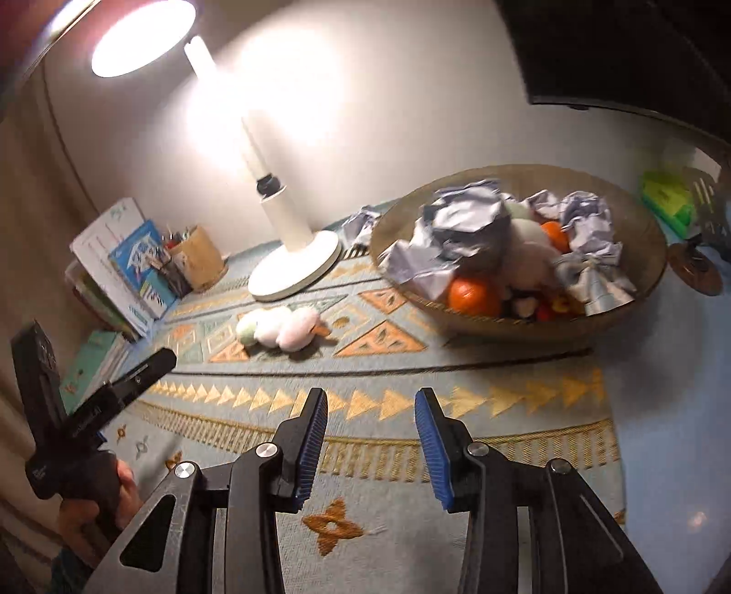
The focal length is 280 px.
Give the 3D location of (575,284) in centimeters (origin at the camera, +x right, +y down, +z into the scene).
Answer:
(13.1, -2.5, 14.2)

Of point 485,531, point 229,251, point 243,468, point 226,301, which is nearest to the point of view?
point 485,531

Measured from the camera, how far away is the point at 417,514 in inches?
5.52

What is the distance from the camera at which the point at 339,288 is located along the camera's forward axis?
13.33 inches

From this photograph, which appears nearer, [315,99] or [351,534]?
[351,534]

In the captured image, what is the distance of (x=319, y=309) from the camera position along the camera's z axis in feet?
1.06

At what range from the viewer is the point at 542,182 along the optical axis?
0.833ft

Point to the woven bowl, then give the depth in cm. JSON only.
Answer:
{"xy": [516, 326], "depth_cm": 12.9}

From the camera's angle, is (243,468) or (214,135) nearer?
(243,468)

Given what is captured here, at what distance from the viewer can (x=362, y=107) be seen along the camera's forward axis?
312mm

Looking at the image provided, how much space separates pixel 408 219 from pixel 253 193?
32.1 cm

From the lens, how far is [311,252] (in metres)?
0.40

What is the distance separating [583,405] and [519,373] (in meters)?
0.06

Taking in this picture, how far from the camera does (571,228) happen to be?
180mm

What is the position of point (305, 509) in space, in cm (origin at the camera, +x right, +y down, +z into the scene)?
(-4.4, 13.0, 16.3)

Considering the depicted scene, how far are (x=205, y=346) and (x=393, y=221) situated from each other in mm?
314

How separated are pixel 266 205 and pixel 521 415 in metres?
0.41

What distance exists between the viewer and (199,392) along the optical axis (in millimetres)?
295
